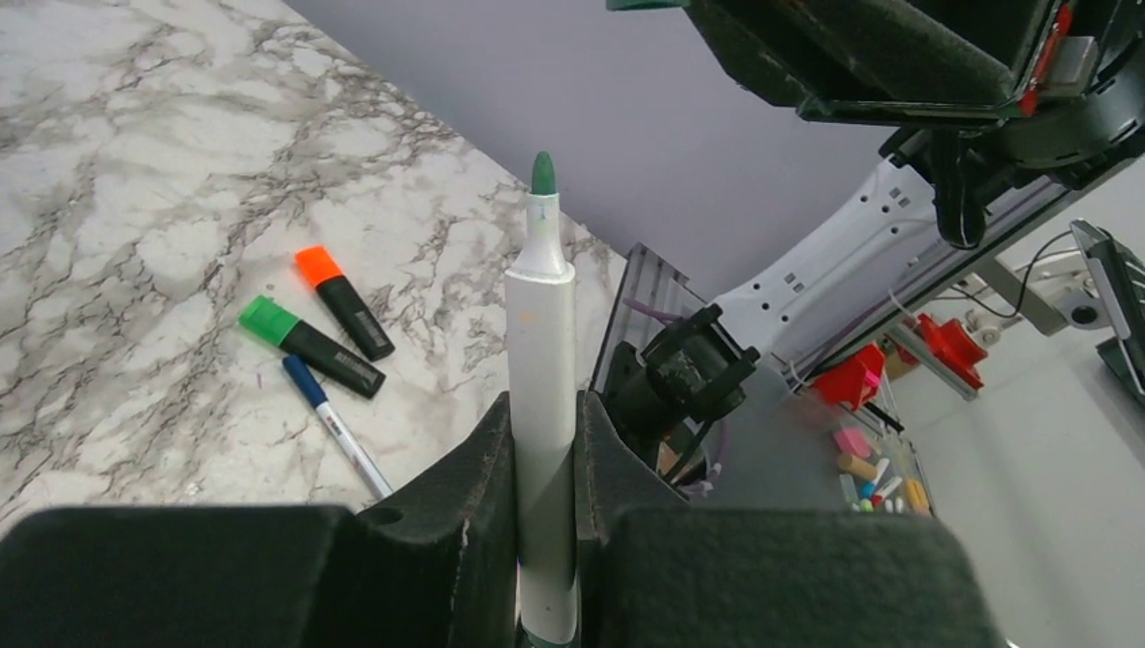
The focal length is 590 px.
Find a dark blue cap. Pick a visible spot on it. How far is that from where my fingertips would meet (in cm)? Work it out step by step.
Where the fingertips would meet: at (549, 405), depth ≈ 14.9 cm
Dark blue cap: at (296, 367), depth ≈ 39.9 cm
Forward = object depth - fingertip depth = 39.9 - 14.9 = 25.0 cm
Right of the fingertips ≈ -18.6 cm
Down from the fingertips ≈ 0.7 cm
Distance = √(forward² + right² + down²) = √(25.0² + (-18.6)² + 0.7²) = 31.2 cm
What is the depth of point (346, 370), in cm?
41.7
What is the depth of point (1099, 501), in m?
2.051
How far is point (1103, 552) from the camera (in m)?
1.959
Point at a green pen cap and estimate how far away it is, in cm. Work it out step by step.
Position in the image: (268, 320)
Opposite edges: (247, 307), (288, 333)
Apparent size = √((288 - 247)² + (333 - 307)²) = 49 px
True size ≈ 3.3 cm
Depth = focal length × true size / apparent size = 590 × 3.3 / 49 = 39.7 cm
